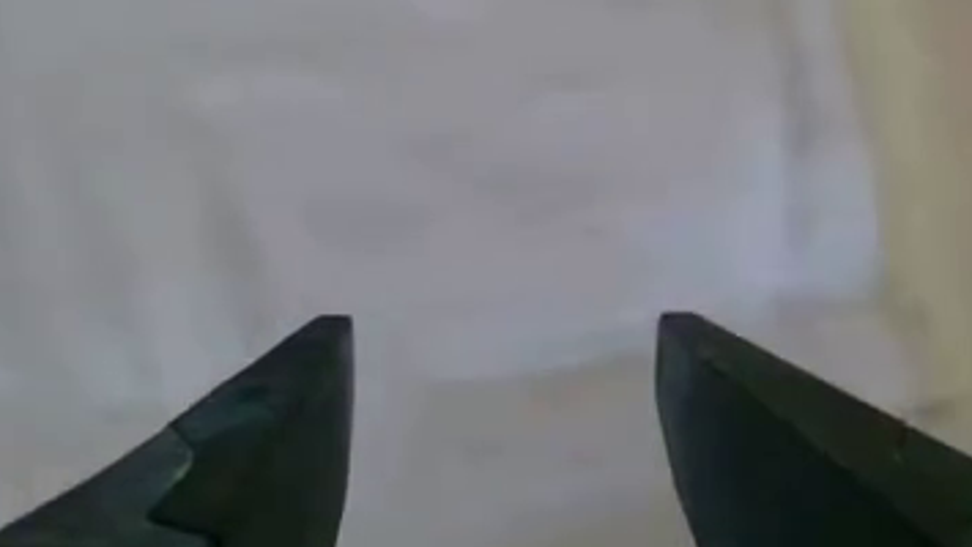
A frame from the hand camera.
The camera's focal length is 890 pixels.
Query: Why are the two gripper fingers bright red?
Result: The gripper fingers aren't red; they are dark, close to black.
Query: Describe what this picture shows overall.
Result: Two dark gripper fingers reach in from the bottom corners, with a gap between them. Behind them is a blurry, pale whitish-grey material that looks like cloth or a sheet, with a beige or yellowish area along the right edge.
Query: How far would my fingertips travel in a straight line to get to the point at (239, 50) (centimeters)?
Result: 8.7 cm
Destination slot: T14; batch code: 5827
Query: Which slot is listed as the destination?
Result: Slot T14
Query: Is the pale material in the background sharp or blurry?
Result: Blurry and out of focus.
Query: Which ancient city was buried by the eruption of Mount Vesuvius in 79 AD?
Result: Pompeii was buried by the eruption of Mount Vesuvius in 79 AD, along with nearby towns such as Herculaneum.
